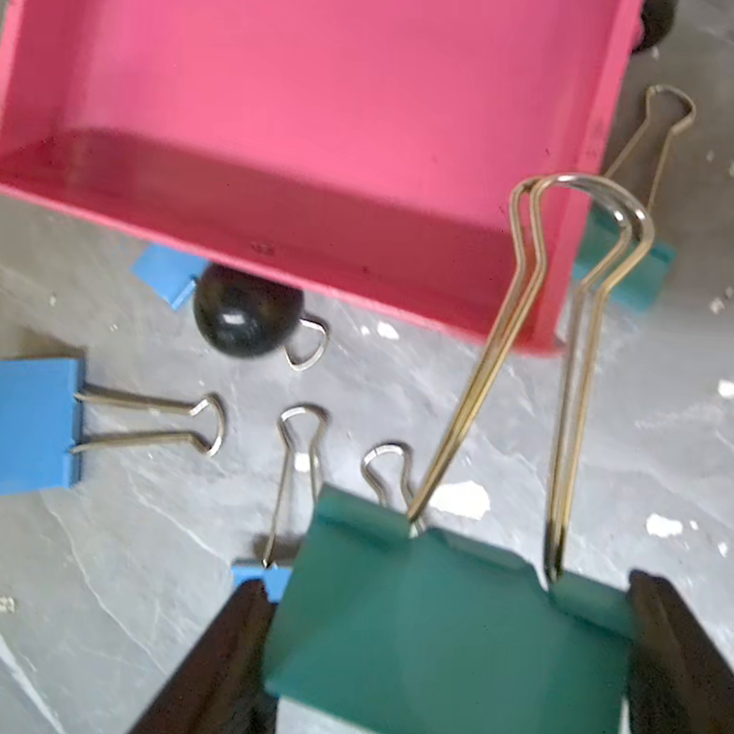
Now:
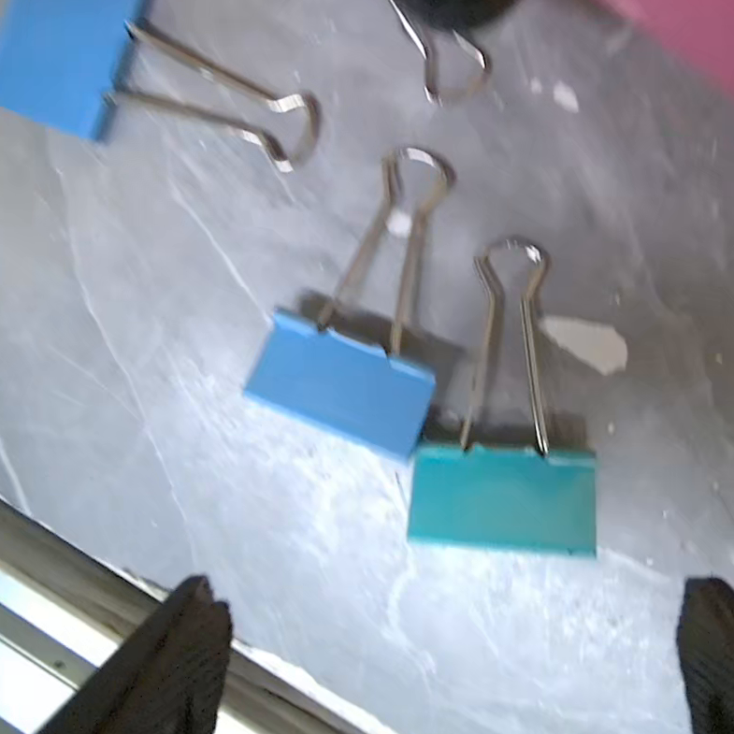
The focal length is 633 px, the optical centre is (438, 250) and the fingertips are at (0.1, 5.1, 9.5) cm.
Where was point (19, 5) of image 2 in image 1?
out of view
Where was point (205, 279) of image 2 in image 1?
[180, 554]
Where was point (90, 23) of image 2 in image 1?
[47, 406]
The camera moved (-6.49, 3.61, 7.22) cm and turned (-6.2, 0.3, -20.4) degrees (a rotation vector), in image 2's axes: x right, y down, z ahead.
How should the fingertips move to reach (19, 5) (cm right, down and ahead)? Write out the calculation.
Match in image 1: out of view, so can't triangulate
Depth ≈ 18.8 cm
Right of the camera ≈ -12.5 cm
Down from the camera ≈ -6.8 cm
Offset = (right, down, depth) - fingertips = (-12.5, -6.8, 18.8) - (0.1, 5.1, 9.5) = (-12.6, -11.9, 9.3) cm
Between the fingers? no
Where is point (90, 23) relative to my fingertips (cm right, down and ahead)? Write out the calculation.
Match in image 1: (47, 406)
Lens distortion: small, but non-square pixels can throw off triangulation
Depth ≈ 19.5 cm
Right of the camera ≈ -10.8 cm
Down from the camera ≈ -6.5 cm
Offset = (right, down, depth) - fingertips = (-10.8, -6.5, 19.5) - (0.1, 5.1, 9.5) = (-10.9, -11.6, 10.0) cm
Between the fingers? no
